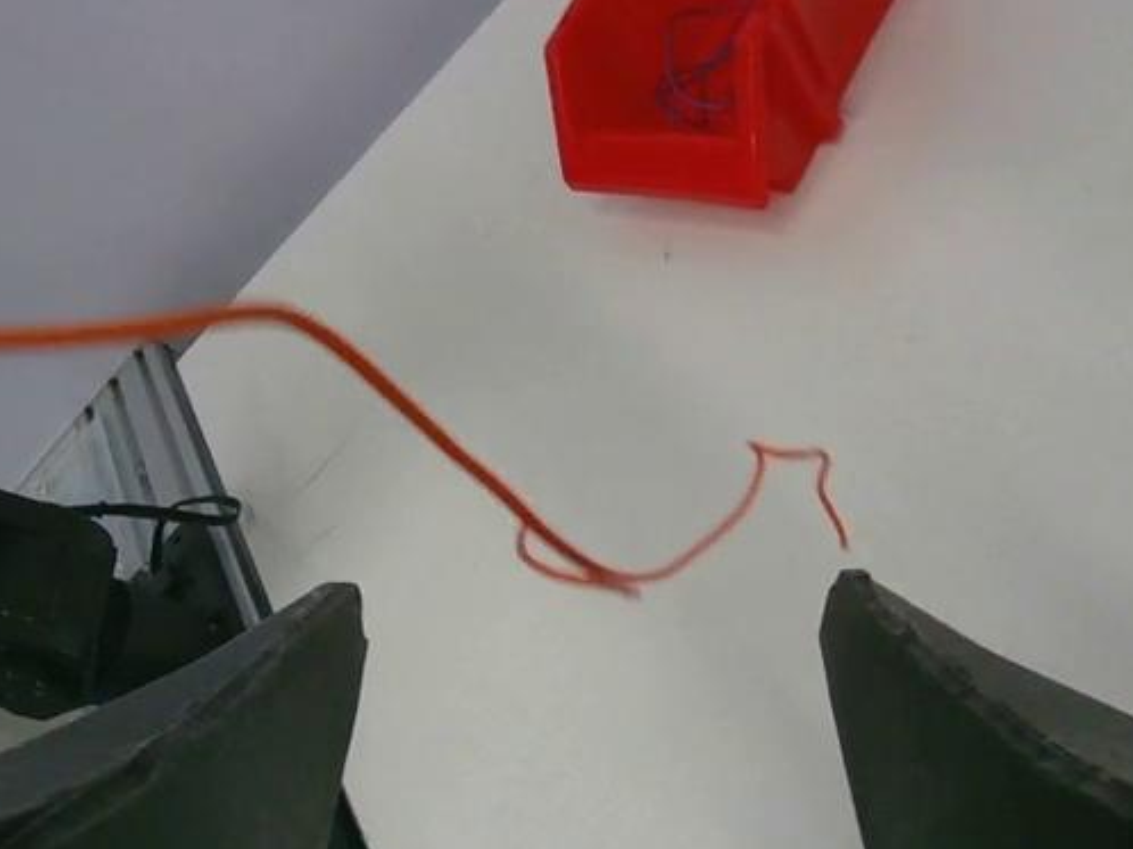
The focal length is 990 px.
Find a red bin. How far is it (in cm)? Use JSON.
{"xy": [772, 21], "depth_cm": 37.7}
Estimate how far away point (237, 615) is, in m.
0.525
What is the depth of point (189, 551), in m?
0.567
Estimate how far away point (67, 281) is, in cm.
67.6
